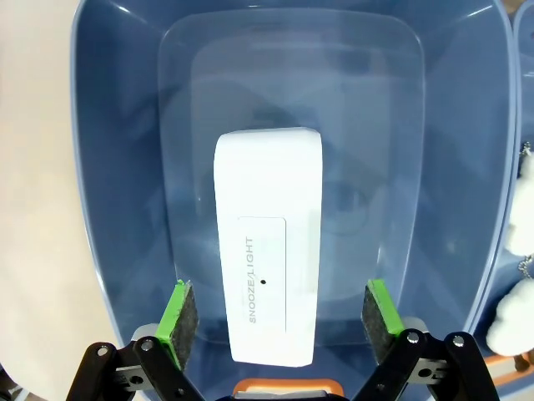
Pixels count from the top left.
Question: Tell me if the clock would slide into a 7.3 centimeters opening without touching the sides. True or false?
Answer: True

Question: Could you estimate how far the clock is from the camera in cm? Tell me briefly.
Answer: Somewhere near 13.3 centimeters.

